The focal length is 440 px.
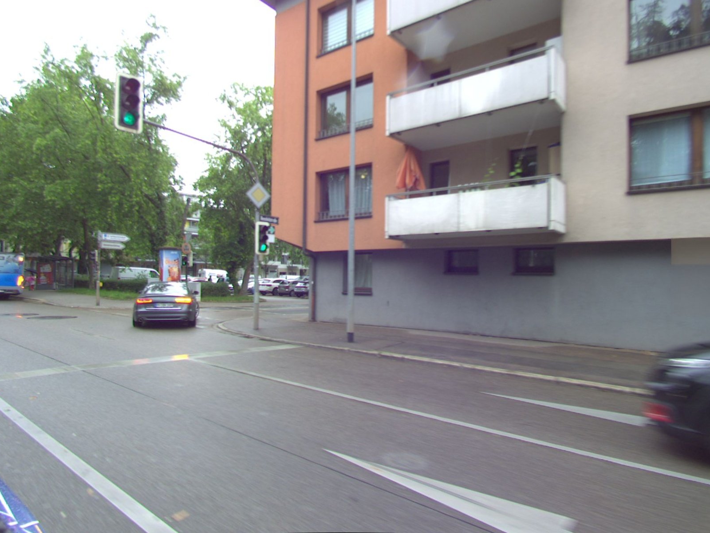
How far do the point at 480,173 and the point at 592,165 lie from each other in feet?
10.3

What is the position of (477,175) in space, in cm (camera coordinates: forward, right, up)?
(1263, 347, 252)

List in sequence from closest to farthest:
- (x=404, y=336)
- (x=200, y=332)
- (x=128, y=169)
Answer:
(x=404, y=336) → (x=200, y=332) → (x=128, y=169)

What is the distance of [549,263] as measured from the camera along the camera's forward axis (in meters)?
11.3

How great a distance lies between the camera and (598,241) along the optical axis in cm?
1023

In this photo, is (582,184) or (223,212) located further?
(223,212)

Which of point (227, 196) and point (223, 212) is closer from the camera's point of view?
point (227, 196)

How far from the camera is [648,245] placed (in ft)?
31.8

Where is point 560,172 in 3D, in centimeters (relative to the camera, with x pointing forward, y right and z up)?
(1080, 496, 220)

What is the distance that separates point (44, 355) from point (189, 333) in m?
4.81

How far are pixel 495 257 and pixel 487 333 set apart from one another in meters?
1.95

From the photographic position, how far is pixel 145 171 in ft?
91.9

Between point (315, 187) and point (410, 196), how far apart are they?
376 cm

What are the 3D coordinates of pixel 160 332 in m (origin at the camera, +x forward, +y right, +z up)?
(12.90, -5.73, -1.88)

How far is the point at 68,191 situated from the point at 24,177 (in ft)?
28.8

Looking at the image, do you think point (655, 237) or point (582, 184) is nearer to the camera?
point (655, 237)

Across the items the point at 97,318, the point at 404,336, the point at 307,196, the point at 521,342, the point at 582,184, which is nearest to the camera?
the point at 582,184

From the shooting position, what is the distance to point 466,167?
12.9 meters

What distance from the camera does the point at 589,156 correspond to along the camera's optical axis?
33.0 feet

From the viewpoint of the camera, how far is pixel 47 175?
30.9 metres

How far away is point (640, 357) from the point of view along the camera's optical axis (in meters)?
9.04

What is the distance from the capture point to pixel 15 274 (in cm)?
2643

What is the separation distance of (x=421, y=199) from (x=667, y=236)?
5291 millimetres
